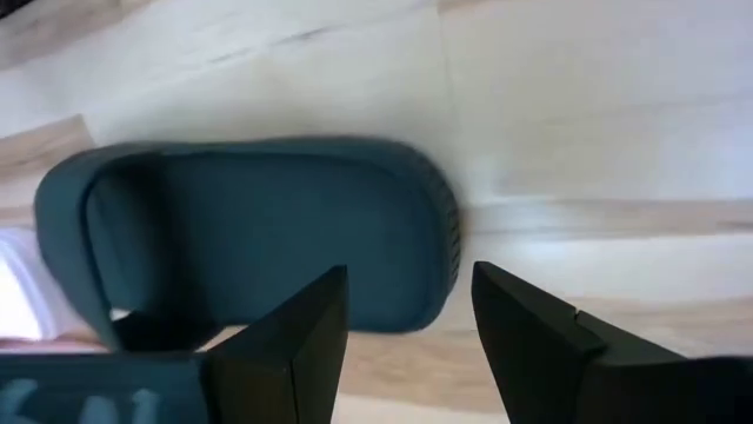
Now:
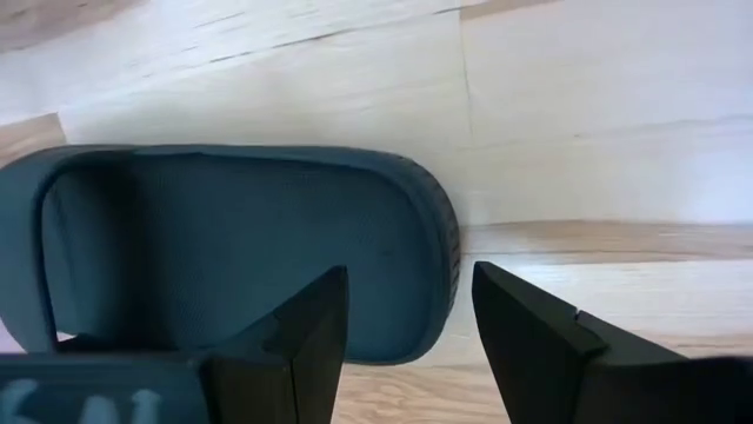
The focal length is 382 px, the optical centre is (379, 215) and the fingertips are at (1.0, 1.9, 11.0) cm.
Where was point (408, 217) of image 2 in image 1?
[406, 201]
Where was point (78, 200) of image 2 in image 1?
[116, 199]
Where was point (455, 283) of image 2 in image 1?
[455, 260]
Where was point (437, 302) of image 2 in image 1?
[436, 282]
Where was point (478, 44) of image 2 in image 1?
[457, 34]
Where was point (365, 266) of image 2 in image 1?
[368, 248]
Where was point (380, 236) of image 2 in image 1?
[381, 219]
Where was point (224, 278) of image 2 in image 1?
[243, 261]
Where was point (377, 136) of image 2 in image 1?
[374, 121]
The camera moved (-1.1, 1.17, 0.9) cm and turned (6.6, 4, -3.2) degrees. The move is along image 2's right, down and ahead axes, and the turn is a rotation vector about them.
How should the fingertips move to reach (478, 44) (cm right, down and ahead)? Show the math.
Match in image 1: (457, 34)
Lens distortion: small
Without the rotation = (457, 34) rotated by (-6.6, -4, 3.2) degrees = (435, 91)
Shift in y = 91 − 44 = 47 px
Pixels from centre = 91 − 215 = -124 px
Depth = (focal length × move down − pixels from centre × move ahead) ÷ shift = (382 × 1.17 − (-124) × 0.9) ÷ 47 = (446.94 − (-111.6)) ÷ 47 = 558.54 ÷ 47 = 11.9 cm
Right of the camera = (x − centre x) × depth ÷ focal length = (478 − 379) × 11.9 ÷ 382 = 3.1 cm
Down from the camera = (y − centre y) × depth ÷ focal length = (44 − 215) × 11.9 ÷ 382 = -5.3 cm
From the fingertips = (right, down, depth) − fingertips = (3.1, -5.3, 11.9) − (1.0, 1.9, 11.0) = (2.1, -7.2, 0.9) cm
Is that point where the fingertips would close? no
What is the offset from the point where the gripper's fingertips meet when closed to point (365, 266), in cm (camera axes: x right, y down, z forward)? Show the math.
Match in image 1: (368, 248)
Lens distortion: small
Without the rotation = (368, 248) rotated by (-6.6, -4, 3.2) degrees = (338, 292)
Shift in x = 338 − 365 = -27 px
Pixels from centre = 338 − 379 = -41 px
Depth = (focal length × move right − pixels from centre × move ahead) ÷ shift = (382 × (-1.1) − (-41) × 0.9) ÷ (-27) = (-420.2 − (-36.9)) ÷ (-27) = -383.3 ÷ (-27) = 14.2 cm
Right of the camera = (x − centre x) × depth ÷ focal length = (365 − 379) × 14.2 ÷ 382 = -0.5 cm
Down from the camera = (y − centre y) × depth ÷ focal length = (266 − 215) × 14.2 ÷ 382 = 1.9 cm
From the fingertips = (right, down, depth) − fingertips = (-0.5, 1.9, 14.2) − (1.0, 1.9, 11.0) = (-1.5, 0.0, 3.2) cm
Is that point where the fingertips would close? no
